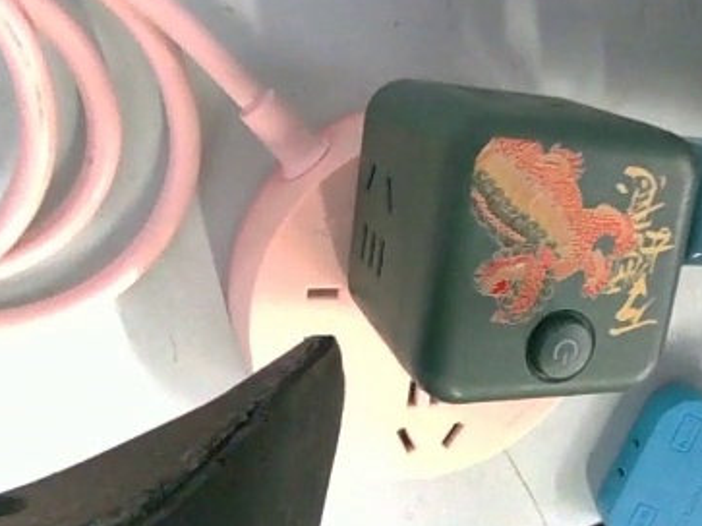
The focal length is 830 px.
If I drew a straight line from the point at (409, 401) to the point at (602, 91), how long would it be in cm? No need to be exact.
Answer:
Roughly 11 cm.
Is the point at (438, 511) further away from the camera than the point at (409, 401)? (yes/no)
Answer:
yes
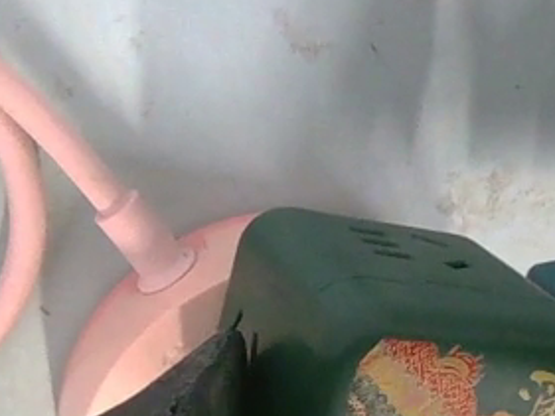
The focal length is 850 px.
If I drew a straight line from the point at (275, 286) to the point at (95, 20), how long would it be in cm? No need to be exact.
Answer:
Roughly 7 cm.
Is the point at (275, 286) further away from the camera than the point at (56, 164)? (yes/no)
Answer:
no
